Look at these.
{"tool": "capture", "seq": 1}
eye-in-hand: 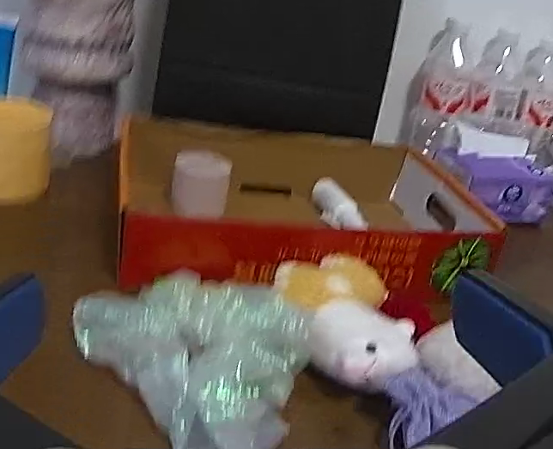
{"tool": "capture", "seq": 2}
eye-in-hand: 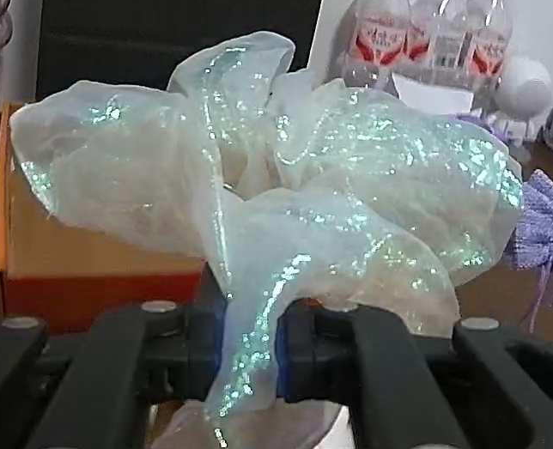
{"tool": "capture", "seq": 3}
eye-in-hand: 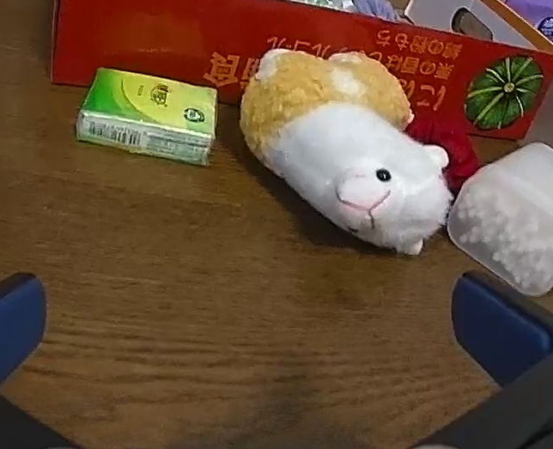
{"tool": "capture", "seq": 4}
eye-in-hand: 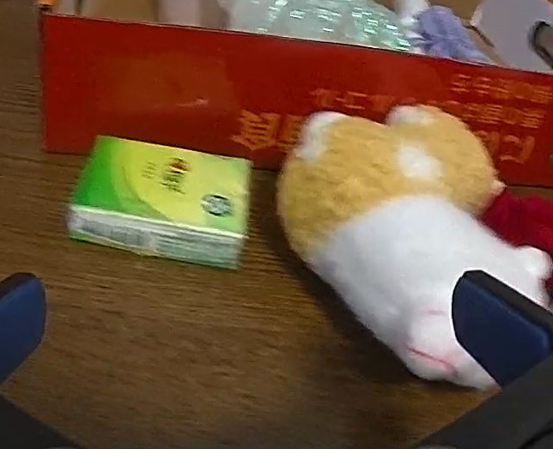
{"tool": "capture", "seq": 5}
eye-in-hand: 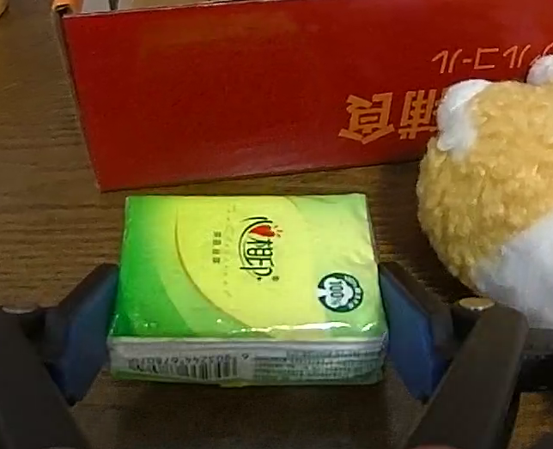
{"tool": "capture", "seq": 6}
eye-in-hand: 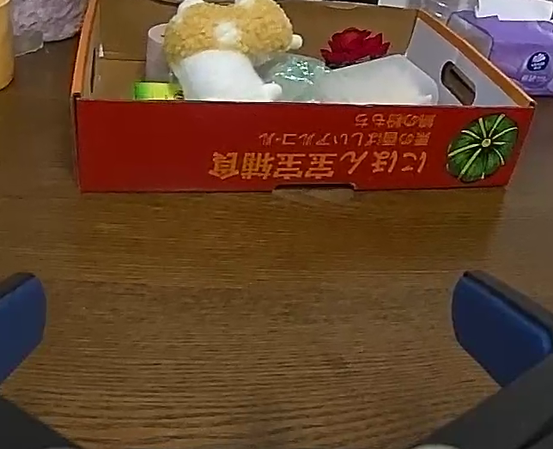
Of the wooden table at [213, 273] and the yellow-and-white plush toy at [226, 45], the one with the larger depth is the yellow-and-white plush toy.
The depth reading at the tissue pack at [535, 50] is 62.5 centimetres.
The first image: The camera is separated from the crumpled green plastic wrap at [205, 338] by 38.0 centimetres.
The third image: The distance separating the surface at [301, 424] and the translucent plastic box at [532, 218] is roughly 15.2 centimetres.
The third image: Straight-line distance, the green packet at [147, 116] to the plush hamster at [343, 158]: 9.8 centimetres.
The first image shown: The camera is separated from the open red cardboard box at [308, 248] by 50.3 centimetres.
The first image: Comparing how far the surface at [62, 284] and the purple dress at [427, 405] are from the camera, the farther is the surface at [62, 284].
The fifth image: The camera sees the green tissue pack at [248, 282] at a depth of 14.8 centimetres.
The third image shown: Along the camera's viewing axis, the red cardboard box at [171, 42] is 33.8 centimetres out.
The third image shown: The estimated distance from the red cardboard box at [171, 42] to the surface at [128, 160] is 7.7 centimetres.
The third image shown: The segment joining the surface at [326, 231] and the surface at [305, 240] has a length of 1.5 centimetres.
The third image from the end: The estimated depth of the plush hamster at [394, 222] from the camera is 21.3 centimetres.
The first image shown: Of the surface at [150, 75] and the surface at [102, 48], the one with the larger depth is the surface at [150, 75].
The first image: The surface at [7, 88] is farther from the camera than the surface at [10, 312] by 60.1 centimetres.
